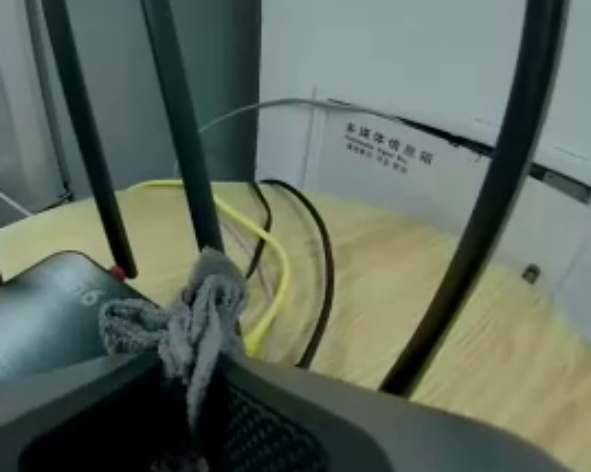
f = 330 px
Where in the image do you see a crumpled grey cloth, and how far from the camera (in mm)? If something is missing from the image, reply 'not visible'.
<190, 312>, 108 mm
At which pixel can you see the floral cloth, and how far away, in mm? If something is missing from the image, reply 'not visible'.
not visible
